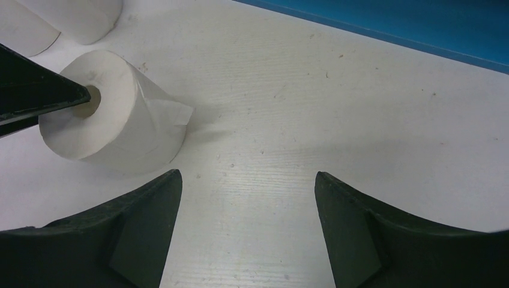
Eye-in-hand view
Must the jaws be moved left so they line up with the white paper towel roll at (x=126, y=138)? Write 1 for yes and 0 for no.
1
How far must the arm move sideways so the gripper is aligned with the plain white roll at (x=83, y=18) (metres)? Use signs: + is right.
-0.239
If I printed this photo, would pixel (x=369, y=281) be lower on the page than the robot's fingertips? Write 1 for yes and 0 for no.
1
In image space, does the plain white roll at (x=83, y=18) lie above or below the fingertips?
above
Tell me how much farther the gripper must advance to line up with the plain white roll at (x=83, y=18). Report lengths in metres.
0.294
